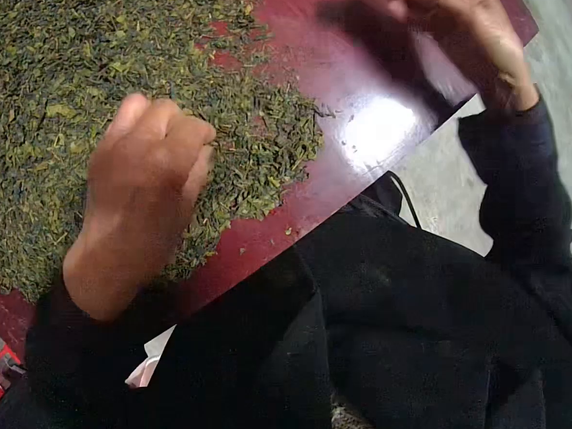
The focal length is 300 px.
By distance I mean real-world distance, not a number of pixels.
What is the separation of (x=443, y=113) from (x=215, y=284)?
0.274m

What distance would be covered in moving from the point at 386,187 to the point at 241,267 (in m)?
0.221

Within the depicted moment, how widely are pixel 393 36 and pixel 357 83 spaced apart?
0.068 m

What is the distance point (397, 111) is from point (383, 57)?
0.168 ft

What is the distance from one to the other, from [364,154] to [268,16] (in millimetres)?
146

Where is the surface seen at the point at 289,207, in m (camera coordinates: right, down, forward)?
(0.003, -0.006, 0.252)

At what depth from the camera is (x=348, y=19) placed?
0.226 meters

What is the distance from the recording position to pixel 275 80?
228 millimetres

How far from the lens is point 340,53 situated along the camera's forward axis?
23.0 centimetres

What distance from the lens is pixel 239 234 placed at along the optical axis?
0.822 feet

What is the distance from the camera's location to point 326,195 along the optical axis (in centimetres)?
25.4

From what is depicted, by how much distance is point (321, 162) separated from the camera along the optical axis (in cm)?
24.7

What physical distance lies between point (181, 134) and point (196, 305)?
177mm

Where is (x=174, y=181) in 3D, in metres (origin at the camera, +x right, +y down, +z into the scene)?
(-0.058, -0.018, 0.148)

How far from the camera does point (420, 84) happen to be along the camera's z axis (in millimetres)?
244

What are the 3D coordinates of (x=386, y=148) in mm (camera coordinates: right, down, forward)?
(91, -58, 250)

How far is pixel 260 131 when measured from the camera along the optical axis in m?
0.233

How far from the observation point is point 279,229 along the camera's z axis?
0.255m
